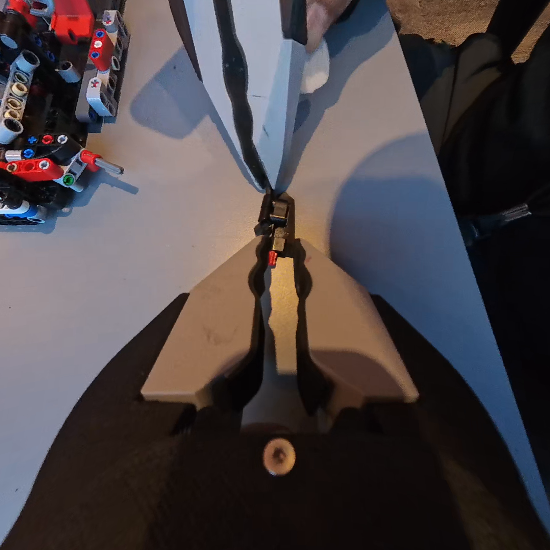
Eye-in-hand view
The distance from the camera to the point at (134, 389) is 67 mm.
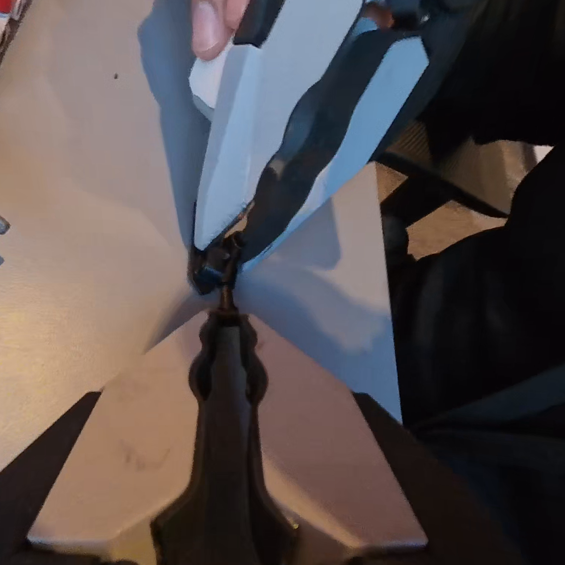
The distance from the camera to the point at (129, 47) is 179 mm.
